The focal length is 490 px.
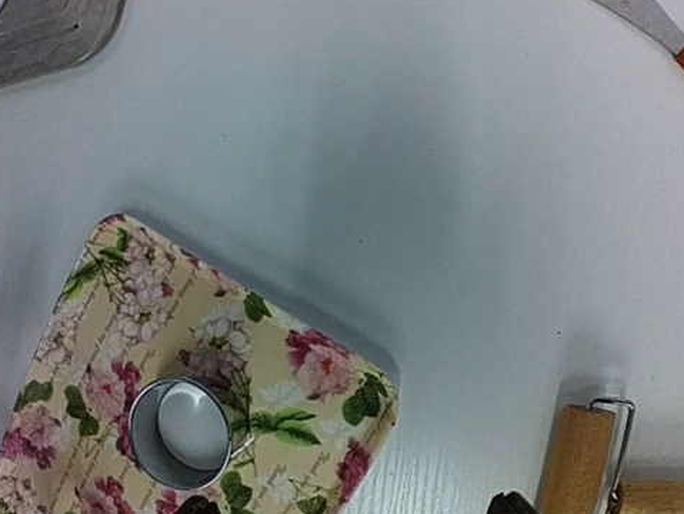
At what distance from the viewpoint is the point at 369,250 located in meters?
0.273

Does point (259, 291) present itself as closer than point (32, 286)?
Yes

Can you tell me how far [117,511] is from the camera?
0.868 ft

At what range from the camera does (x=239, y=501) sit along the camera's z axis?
0.258 meters

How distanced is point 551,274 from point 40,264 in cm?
33.1

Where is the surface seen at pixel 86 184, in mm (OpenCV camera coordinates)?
(-175, -50, 305)

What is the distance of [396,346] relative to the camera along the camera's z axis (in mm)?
263

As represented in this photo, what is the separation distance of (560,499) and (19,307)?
1.197ft

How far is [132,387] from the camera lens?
0.275m

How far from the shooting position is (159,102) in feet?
1.005

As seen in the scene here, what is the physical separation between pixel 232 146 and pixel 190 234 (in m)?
0.060

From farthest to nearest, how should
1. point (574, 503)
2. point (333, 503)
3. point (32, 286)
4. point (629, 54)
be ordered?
point (32, 286)
point (629, 54)
point (333, 503)
point (574, 503)

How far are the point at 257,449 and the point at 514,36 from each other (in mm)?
296

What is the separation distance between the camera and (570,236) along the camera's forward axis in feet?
0.851

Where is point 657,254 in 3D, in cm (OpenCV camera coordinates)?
(18.6, -0.2, 25.0)

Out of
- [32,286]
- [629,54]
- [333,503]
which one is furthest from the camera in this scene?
[32,286]

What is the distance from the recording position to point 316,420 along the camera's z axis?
0.260 m

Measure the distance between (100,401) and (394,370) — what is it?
18.4 cm

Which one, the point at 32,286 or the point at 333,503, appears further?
the point at 32,286

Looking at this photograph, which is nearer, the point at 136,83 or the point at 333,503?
the point at 333,503

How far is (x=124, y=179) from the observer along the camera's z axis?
301 mm

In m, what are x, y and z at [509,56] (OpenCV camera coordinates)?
(0.104, -0.126, 0.280)

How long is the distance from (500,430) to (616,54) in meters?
0.248
